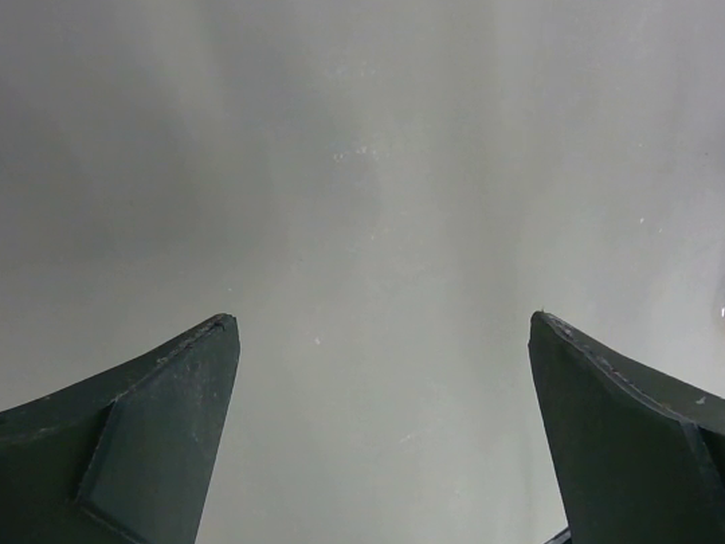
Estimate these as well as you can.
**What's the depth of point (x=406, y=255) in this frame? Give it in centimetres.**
roughly 22.5 cm

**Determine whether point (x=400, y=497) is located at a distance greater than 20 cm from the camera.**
yep

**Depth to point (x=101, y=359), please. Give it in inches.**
roughly 7.2 in

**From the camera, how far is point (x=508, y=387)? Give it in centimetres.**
roughly 28.8 cm

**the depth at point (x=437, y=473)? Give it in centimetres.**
roughly 28.7 cm

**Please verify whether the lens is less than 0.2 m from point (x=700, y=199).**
nope

